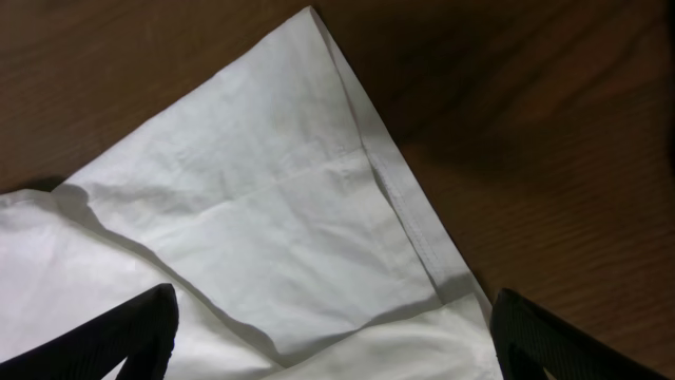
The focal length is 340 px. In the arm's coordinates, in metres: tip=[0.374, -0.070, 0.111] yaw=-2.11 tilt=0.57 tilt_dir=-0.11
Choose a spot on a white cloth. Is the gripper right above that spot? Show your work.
White cloth: pixel (233, 194)
Going straight down, the gripper lands at: (385, 262)
Offset right in the picture ≈ -0.110 m
Offset up in the picture ≈ 0.043 m
Picture right, in the arm's axes = (cos(yaw), sin(yaw)) = (cos(-2.11), sin(-2.11)) = (-0.513, -0.858)
Picture up, in the arm's axes = (-sin(yaw), cos(yaw)) = (0.858, -0.513)
Move = offset right × picture right + offset up × picture up = -0.110 × (-0.513, -0.858) + 0.043 × (0.858, -0.513) = (0.093, 0.072) m
Target = tip + move = (0.374, -0.070) + (0.093, 0.072) = (0.467, 0.002) m
Length of the move = √(0.093² + 0.072²) = 0.118 m
Lined up (within 0.02 m)? 0.118 ≥ 0.02, so no
